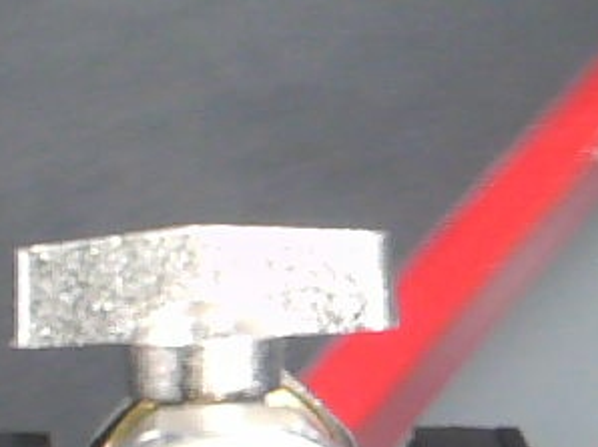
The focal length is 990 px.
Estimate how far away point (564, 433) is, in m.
1.565
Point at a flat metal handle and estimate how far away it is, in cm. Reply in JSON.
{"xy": [199, 287], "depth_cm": 10.7}
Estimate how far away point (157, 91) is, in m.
0.513
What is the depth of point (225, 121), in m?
0.502
